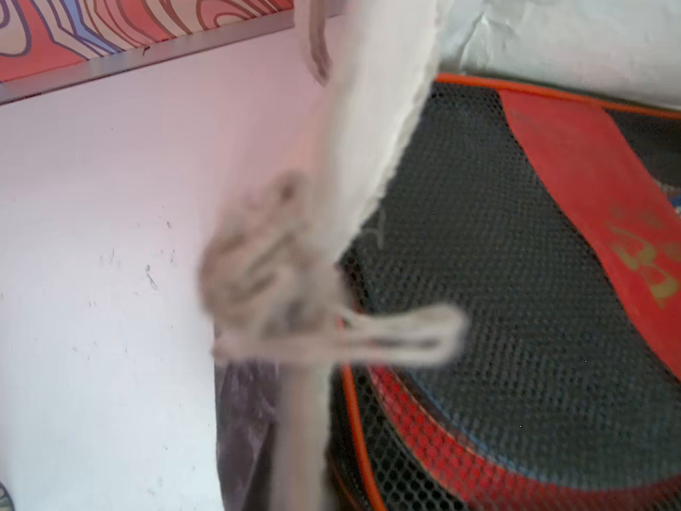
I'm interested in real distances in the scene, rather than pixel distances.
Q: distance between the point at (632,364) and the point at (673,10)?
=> Approximately 0.13 m.
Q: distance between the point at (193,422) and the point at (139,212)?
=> Approximately 0.19 m.
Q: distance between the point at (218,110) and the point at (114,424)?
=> Approximately 0.29 m.
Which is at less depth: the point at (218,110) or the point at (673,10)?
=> The point at (673,10) is closer.
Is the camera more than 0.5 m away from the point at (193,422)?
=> No
